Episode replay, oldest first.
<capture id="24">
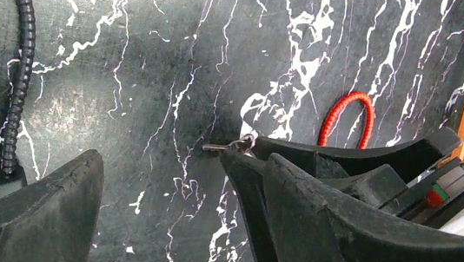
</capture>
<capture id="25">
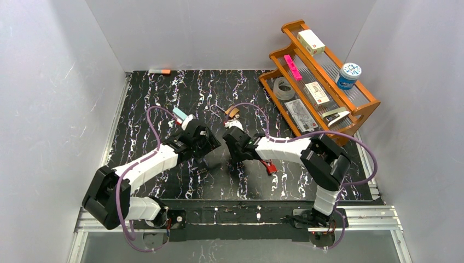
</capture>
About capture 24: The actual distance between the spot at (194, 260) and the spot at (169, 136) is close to 107 millimeters.
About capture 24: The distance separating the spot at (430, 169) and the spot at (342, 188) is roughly 57 millimeters.
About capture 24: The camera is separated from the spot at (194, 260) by 280 millimeters.
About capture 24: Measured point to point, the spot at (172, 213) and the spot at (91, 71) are 113 millimeters apart.
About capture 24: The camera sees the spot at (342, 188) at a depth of 155 millimeters.
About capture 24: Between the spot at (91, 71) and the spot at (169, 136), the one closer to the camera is the spot at (91, 71).
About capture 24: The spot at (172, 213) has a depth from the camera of 250 millimeters.
